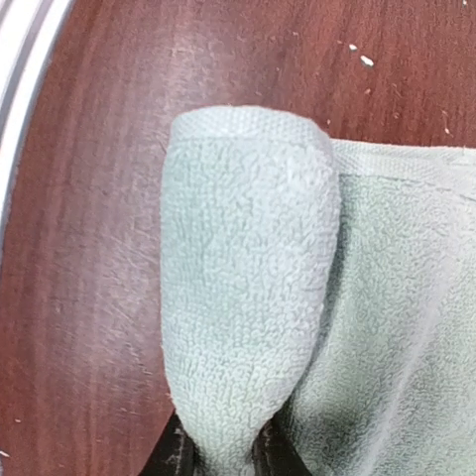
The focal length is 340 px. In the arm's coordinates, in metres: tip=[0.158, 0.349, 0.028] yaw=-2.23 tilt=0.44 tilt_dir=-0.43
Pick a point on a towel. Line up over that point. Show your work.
Towel: at (347, 280)
Where the gripper would land: (224, 416)
Offset right in the picture ~ 0.040 m
Offset up in the picture ~ 0.040 m
Picture right, in the arm's axes = (cos(yaw), sin(yaw)) = (cos(-2.23), sin(-2.23)) = (-0.612, -0.790)
Picture up, in the arm's axes = (-sin(yaw), cos(yaw)) = (0.790, -0.612)
Move = offset right * picture right + offset up * picture up = 0.040 * (-0.612, -0.790) + 0.040 * (0.790, -0.612) = (0.007, -0.056) m
New position = tip + move = (0.158, 0.349) + (0.007, -0.056) = (0.165, 0.293) m
Length of the move = sqrt(0.007**2 + (-0.056)**2) = 0.056 m
Lined up before moving (within 0.02 m)? 0.056 >= 0.02, so no
